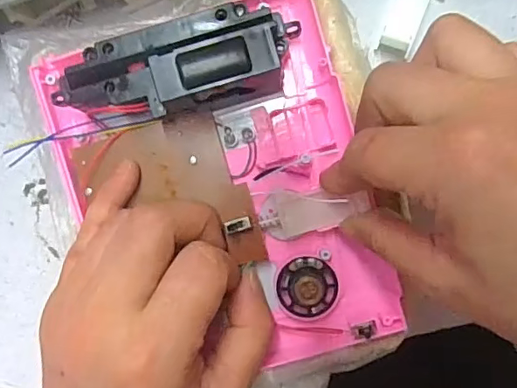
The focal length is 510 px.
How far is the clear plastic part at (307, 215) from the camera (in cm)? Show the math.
Endpoints: (260, 209), (368, 209)
True span ≈ 5.0 cm
Apparent span = 368 − 260 = 108 px
Depth = focal length × true span / apparent span = 510 × 5.0 / 108 = 23.6 cm
